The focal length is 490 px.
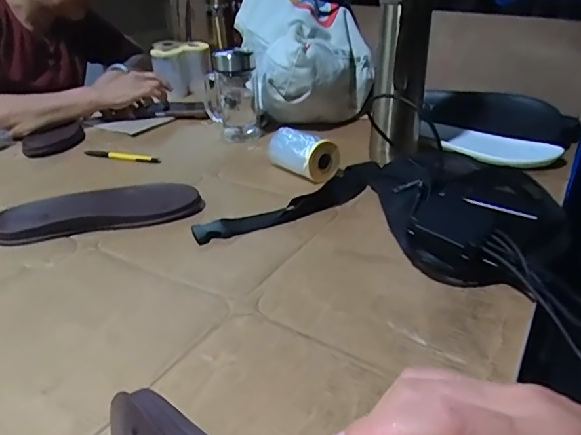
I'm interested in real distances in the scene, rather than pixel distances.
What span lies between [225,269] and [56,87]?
0.79 metres

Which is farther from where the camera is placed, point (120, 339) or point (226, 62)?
point (226, 62)

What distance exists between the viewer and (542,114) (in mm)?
891

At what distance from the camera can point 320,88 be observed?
36.22 inches

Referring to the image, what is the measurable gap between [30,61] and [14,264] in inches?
24.59

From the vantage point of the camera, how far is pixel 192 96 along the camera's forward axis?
1.15 meters

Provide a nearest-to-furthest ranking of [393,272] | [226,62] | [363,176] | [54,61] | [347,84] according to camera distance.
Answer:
[393,272] → [363,176] → [226,62] → [347,84] → [54,61]

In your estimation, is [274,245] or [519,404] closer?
[519,404]

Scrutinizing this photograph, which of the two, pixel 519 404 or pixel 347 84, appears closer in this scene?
pixel 519 404

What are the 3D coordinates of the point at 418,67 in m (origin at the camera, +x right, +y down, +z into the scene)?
(0.189, -0.223, 0.732)

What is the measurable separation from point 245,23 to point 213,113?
0.22m

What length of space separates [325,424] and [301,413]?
0.85 inches

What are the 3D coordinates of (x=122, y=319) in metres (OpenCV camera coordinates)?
(-0.167, 0.101, 0.491)

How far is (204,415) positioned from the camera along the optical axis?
0.38 metres

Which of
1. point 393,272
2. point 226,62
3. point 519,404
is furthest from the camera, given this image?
point 226,62

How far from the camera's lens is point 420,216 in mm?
567

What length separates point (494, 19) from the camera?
85.5cm

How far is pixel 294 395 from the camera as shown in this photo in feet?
1.32

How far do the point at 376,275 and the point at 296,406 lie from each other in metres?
0.20

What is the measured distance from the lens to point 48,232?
24.68 inches

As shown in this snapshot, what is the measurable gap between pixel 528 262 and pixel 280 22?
663 mm

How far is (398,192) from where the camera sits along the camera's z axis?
2.111 ft

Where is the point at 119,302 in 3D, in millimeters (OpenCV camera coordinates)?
(-179, 89, 514)
